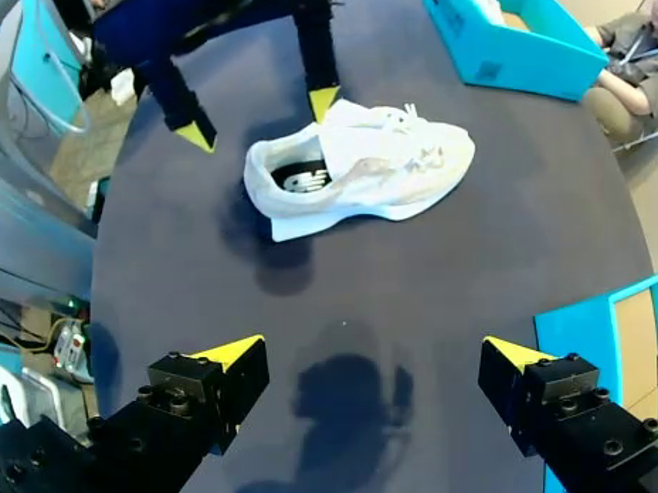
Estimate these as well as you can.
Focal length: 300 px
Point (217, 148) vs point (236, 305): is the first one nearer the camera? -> no
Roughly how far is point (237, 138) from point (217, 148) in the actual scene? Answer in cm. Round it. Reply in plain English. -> In the real scene, point (237, 138) and point (217, 148) are separated by 3 centimetres, point to point.
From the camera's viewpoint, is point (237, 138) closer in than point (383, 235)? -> no
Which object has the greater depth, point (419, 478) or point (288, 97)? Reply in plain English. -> Comparing point (288, 97) and point (419, 478), the more distant object is point (288, 97).
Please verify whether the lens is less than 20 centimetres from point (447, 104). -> no
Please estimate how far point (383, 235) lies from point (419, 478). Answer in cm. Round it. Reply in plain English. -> In the real scene, point (383, 235) and point (419, 478) are separated by 31 centimetres, point to point.
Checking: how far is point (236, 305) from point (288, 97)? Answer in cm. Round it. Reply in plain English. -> Point (236, 305) and point (288, 97) are 33 centimetres apart.
